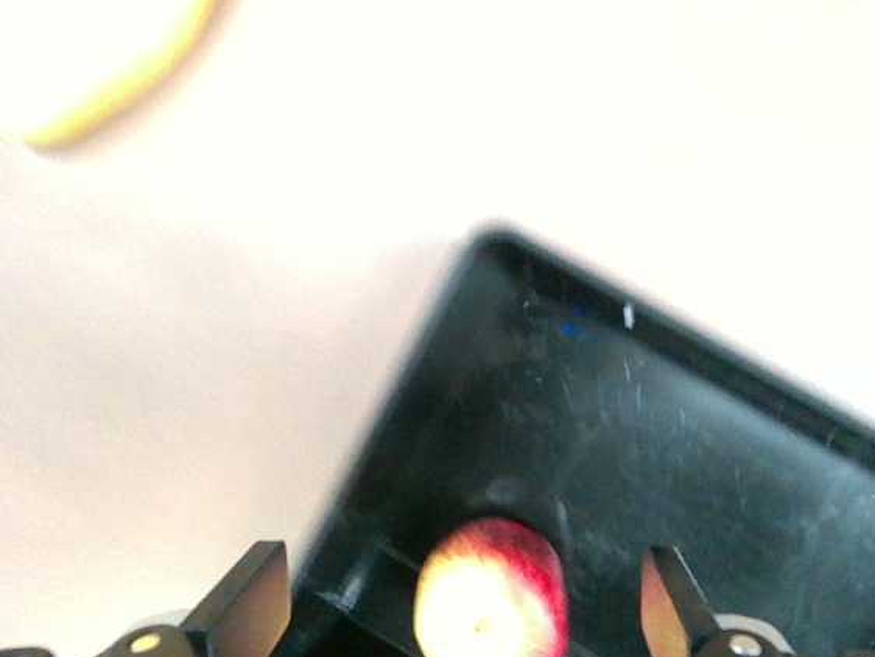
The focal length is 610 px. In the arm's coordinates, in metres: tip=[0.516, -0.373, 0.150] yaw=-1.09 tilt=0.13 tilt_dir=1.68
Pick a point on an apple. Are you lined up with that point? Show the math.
Apple: at (492, 634)
Going straight down, the gripper lands at: (520, 455)
Error right in the picture ≈ -0.007 m
Error up in the picture ≈ -0.064 m
Picture right, in the arm's axes = (cos(yaw), sin(yaw)) = (cos(-1.09), sin(-1.09)) = (0.462, -0.887)
Picture up, in the arm's axes = (-sin(yaw), cos(yaw)) = (0.887, 0.462)
Move = error right · picture right + error up · picture up = -0.007 · (0.462, -0.887) + (-0.064) · (0.887, 0.462) = (-0.060, -0.023) m
Goal = tip + move = (0.516, -0.373) + (-0.060, -0.023) = (0.456, -0.396) m
Length of the move = √((-0.060)² + (-0.023)²) = 0.064 m
Lined up (within 0.02 m)? 0.064 ≥ 0.02, so no
